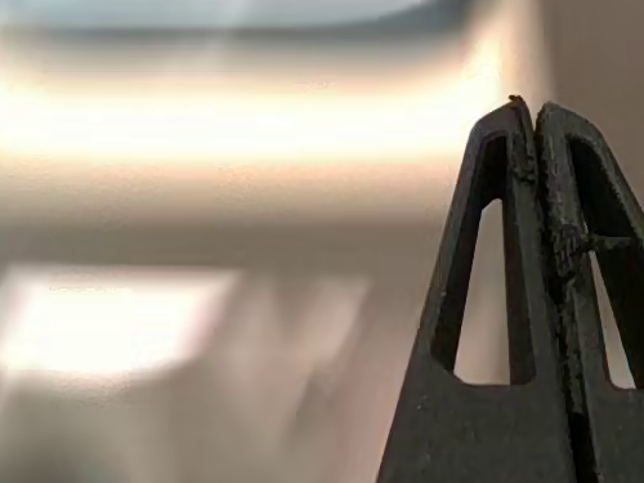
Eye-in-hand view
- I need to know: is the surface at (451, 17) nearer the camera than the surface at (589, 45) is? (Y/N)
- Y
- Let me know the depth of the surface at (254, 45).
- approximately 52.5 cm
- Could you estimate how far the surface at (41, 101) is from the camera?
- approximately 50.3 cm
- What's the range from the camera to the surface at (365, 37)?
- approximately 52.2 cm
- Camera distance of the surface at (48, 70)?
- approximately 52.3 cm
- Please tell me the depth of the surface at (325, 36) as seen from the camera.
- approximately 52.6 cm
